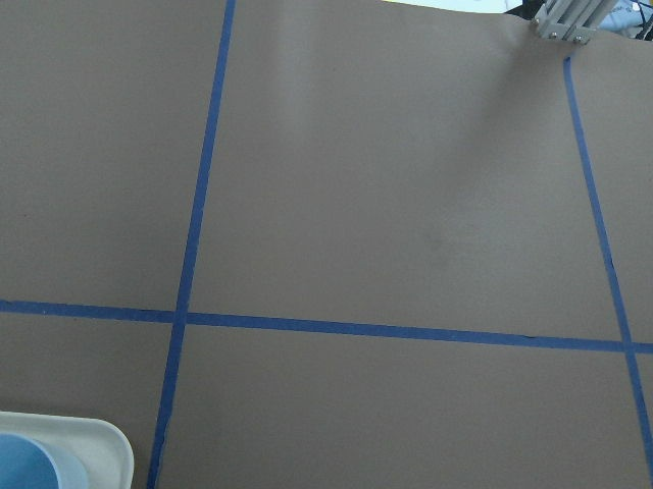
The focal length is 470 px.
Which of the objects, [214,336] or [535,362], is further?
[535,362]

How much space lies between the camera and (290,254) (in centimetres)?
42.2

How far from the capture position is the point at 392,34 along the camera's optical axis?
544 millimetres

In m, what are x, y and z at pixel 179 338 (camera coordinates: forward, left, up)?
(0.380, 0.118, -0.074)

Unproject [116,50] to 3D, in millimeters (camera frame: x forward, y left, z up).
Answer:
(483, 214, 201)

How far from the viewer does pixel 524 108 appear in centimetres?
52.7

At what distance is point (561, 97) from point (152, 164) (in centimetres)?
45.2

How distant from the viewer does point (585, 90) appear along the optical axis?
55.1cm

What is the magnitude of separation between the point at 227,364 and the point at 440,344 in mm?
180

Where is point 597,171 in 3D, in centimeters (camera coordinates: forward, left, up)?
(50.7, -29.0, 8.1)

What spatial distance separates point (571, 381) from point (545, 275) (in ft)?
0.321

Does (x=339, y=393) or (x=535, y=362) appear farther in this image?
(x=535, y=362)

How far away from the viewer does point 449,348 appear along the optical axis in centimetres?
40.8

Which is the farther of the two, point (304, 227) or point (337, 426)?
point (304, 227)

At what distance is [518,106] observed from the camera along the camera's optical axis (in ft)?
1.731

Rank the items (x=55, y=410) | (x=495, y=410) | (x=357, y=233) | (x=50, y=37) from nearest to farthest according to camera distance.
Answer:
(x=55, y=410), (x=495, y=410), (x=357, y=233), (x=50, y=37)

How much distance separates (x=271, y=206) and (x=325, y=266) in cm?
7.6

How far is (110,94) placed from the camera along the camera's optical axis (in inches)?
18.19

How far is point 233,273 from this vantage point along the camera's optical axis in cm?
40.8

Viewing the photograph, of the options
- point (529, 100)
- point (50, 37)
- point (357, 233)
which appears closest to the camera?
point (357, 233)

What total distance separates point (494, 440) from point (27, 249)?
1.359ft

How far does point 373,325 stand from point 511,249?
15.9 centimetres

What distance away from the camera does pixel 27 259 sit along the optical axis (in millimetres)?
389
